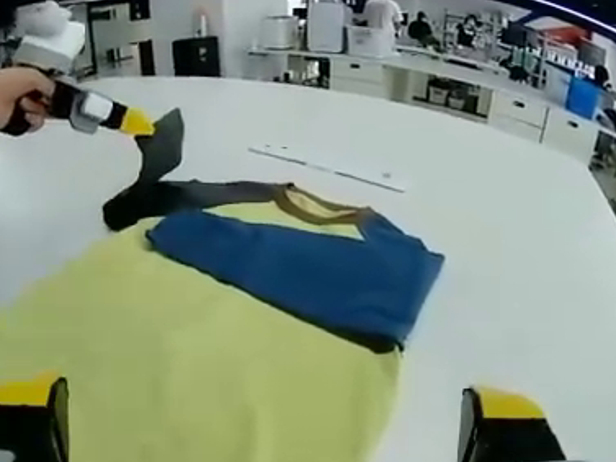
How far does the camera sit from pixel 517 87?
2.080 m

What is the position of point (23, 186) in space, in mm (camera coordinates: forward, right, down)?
(488, -535, -84)

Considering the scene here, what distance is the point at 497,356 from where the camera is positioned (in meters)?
0.267

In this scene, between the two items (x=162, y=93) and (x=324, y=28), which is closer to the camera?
(x=162, y=93)

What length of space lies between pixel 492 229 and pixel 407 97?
9.107ft

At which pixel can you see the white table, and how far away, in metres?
(536, 248), 0.404 metres

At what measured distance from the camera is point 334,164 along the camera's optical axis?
1.881 feet

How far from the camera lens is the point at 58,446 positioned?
58 millimetres

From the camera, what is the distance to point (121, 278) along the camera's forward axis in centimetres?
30.9

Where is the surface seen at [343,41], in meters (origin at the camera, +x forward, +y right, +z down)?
(2.234, 0.301, -1.367)

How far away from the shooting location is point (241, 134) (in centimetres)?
68.2

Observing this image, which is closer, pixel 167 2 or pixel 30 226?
pixel 30 226

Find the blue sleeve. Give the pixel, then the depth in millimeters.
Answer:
(290, 273), 335 millimeters

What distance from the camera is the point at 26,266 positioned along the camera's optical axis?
1.031ft

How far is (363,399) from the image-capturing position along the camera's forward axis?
0.225 m

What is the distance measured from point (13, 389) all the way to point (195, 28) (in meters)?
3.134

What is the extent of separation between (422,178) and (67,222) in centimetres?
54.9

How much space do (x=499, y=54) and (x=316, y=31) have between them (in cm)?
387.0

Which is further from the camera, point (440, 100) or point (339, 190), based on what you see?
point (440, 100)
